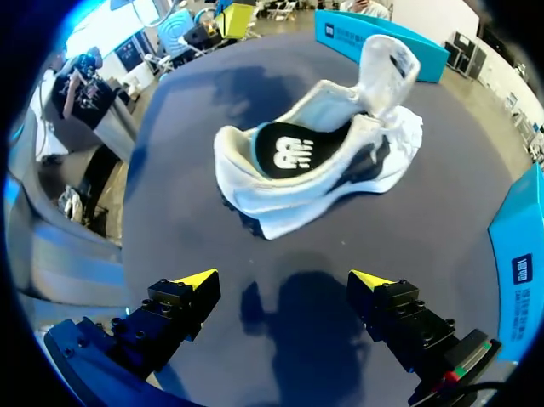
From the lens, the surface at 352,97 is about 14.4 centimeters away.
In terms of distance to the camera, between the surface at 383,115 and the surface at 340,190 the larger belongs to the surface at 340,190.
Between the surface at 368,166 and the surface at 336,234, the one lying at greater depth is the surface at 336,234.
